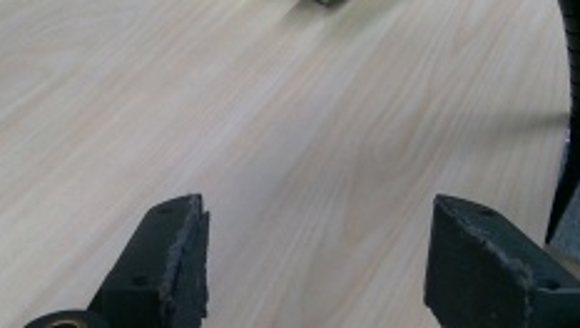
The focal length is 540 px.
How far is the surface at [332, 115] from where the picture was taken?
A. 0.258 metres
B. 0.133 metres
A
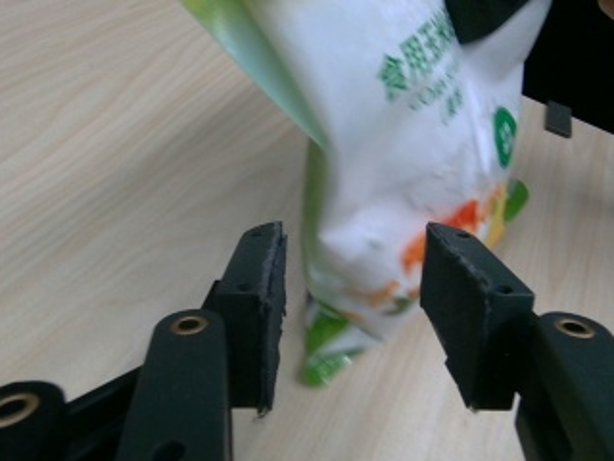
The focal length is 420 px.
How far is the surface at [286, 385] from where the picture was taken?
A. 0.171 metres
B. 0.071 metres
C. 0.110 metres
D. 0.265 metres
A
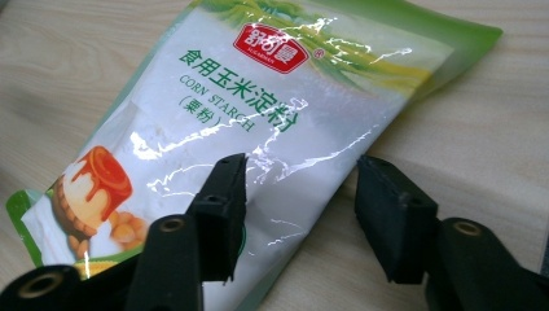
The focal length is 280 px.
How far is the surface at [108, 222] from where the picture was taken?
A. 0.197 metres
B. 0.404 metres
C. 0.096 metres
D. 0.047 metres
C
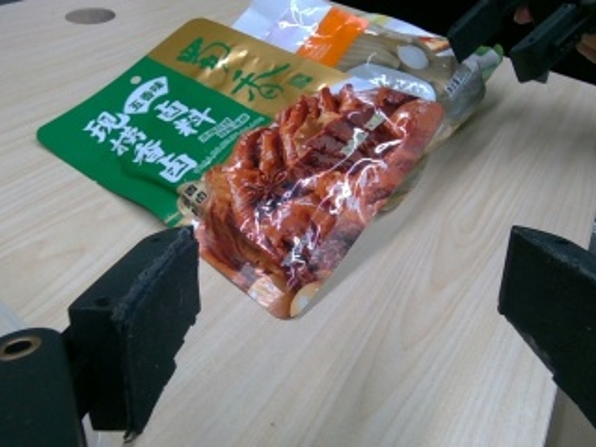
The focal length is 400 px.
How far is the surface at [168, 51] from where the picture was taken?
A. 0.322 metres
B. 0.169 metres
A
